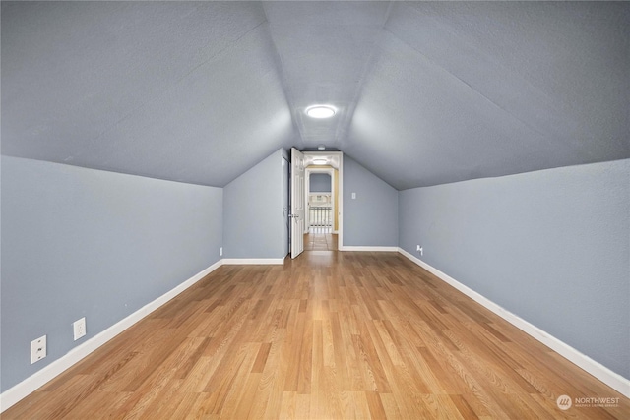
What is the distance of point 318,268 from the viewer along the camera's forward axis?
4.63 meters

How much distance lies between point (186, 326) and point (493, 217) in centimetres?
314

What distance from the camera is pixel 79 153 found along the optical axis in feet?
6.00

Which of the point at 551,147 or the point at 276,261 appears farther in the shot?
the point at 276,261

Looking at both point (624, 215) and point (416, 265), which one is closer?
point (624, 215)

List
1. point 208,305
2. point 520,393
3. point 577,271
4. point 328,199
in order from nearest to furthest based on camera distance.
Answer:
point 520,393 < point 577,271 < point 208,305 < point 328,199

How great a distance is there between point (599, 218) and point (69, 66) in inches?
120

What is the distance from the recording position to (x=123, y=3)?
3.94 feet

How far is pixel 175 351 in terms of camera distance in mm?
2064

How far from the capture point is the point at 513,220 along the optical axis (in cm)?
252

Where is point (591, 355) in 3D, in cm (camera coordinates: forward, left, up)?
(178, -177, -94)

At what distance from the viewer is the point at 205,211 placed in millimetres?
4133

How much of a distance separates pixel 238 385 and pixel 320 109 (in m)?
2.93

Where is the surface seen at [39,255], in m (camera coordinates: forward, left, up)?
(1.68, 1.66, -0.27)

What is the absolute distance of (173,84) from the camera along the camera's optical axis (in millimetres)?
1818

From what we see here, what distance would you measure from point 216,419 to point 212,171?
296cm

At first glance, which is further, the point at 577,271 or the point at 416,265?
the point at 416,265

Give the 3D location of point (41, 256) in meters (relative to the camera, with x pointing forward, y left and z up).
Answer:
(1.69, 1.66, -0.28)

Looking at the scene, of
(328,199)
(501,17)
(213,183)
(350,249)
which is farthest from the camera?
(328,199)

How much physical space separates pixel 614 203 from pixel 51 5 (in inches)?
116

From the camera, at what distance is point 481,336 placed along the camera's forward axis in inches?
89.2

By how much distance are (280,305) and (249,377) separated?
122 centimetres

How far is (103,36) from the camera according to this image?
126 cm
